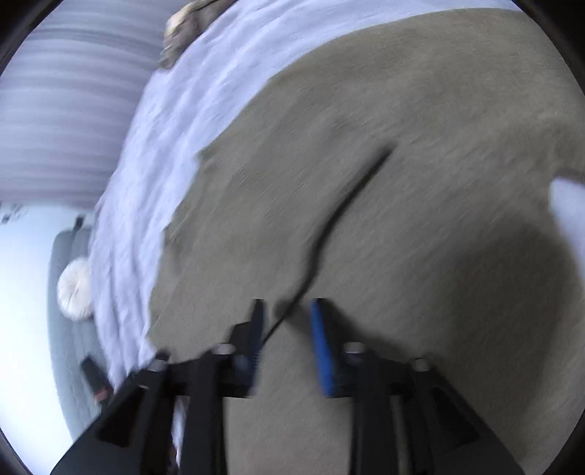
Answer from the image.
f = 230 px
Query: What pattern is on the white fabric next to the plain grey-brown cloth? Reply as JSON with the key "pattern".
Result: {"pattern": "grey blotches or spots"}
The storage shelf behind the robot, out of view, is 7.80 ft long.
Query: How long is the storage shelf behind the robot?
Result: 7.80 ft
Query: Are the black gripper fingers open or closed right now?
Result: The gripper fingers are open, with a gap between them.
Query: From this vantage point, how far off is the spot located at (402, 183)? [centimeters] A rough figure will do.
Result: 10 cm
Query: Judging from the image, how far is the surface at (450, 309) from the surface at (415, 120)? [centimeters] A rough figure will do.
Result: 10 cm
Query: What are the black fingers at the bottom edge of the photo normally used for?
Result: They're used to grip and pick up objects.
Query: Estimate, in the real 3D scene, the distance from the surface at (207, 381) to the spot located at (402, 183). [centimeters] A rough figure will do.
Result: 12 cm
